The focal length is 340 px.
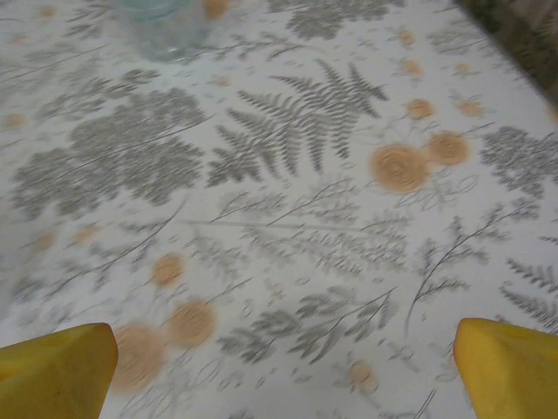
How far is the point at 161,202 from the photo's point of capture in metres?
0.243

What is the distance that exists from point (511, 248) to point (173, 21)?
0.293 meters

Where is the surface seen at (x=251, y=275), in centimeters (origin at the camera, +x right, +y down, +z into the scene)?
(-1.9, 4.2, 21.9)

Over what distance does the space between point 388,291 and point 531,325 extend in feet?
0.276

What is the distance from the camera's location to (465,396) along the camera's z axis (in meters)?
0.186

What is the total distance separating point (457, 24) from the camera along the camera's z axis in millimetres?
301

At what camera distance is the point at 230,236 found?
0.230m

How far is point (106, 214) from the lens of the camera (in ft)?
0.790

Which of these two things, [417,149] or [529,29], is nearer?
[417,149]

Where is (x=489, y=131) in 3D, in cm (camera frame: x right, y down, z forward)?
(15.7, -5.9, 25.5)

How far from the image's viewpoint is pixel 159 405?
192 mm

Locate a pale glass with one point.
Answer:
(161, 21)

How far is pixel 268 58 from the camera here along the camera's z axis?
293mm

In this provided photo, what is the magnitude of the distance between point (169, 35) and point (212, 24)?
57mm

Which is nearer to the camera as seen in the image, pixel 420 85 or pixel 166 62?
pixel 420 85

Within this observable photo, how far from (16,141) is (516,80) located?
406mm

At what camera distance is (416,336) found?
0.200m

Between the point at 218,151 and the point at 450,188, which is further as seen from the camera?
the point at 218,151
